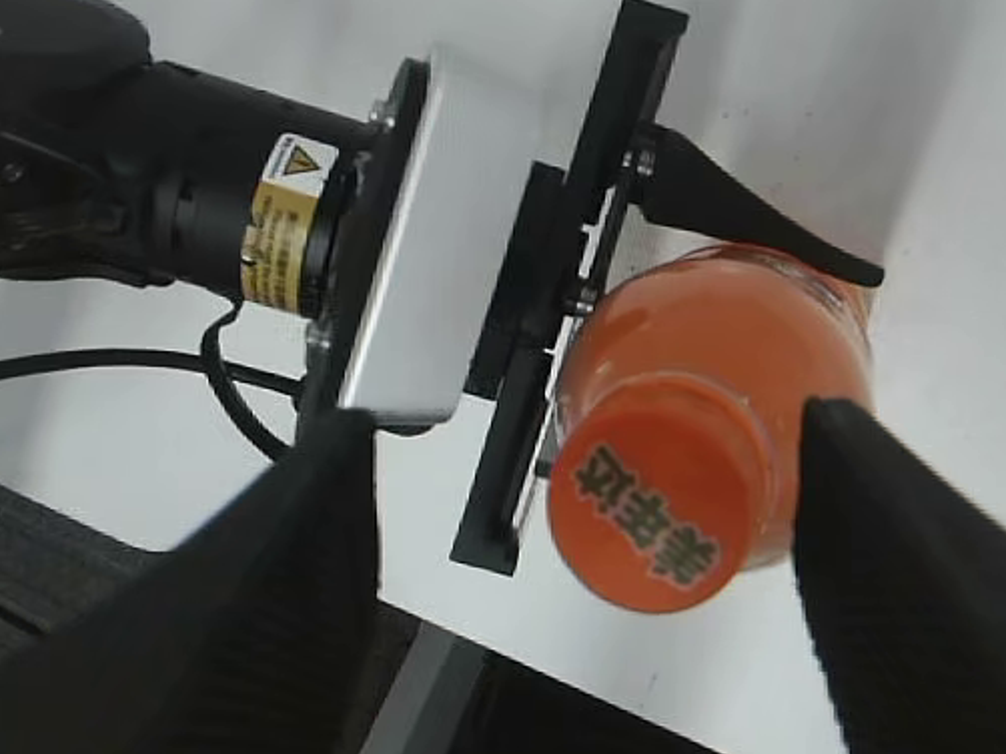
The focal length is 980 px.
- With the gripper opened to 6.7 cm, will the cap fit between the fingers? Answer yes or no.
= Yes.
- Nearer to camera: the bottle, or the label at pixel 299,165?
= bottle
- How much distance lies between the bottle at pixel 696,365 and the cap at pixel 660,490, point to point in cm? Leave out the unit.
= 2.6
